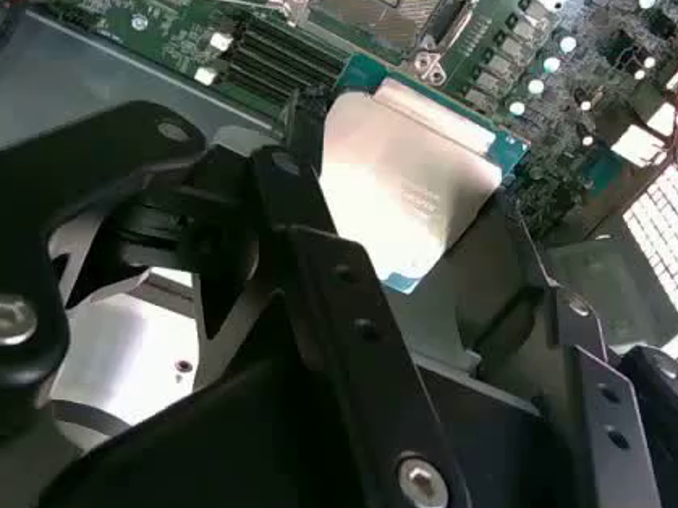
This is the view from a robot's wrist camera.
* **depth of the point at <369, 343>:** 8.0 centimeters
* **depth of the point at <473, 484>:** 7.9 centimeters
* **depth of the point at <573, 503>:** 7.7 centimeters
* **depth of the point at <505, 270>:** 13.7 centimeters
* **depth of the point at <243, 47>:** 32.0 centimeters
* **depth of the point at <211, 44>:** 30.4 centimeters
